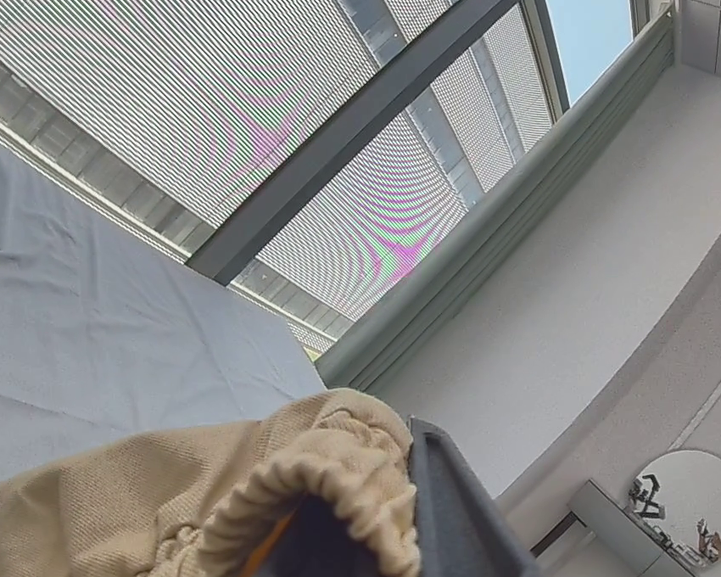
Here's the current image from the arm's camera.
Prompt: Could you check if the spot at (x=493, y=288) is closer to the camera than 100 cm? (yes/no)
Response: no

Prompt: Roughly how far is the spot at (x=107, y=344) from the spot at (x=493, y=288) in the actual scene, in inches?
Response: ~72.2 in

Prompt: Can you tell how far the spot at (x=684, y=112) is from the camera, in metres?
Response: ~2.000 m

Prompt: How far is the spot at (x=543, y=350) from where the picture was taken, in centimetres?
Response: ~195.7 cm

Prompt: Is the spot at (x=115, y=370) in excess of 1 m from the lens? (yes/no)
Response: no

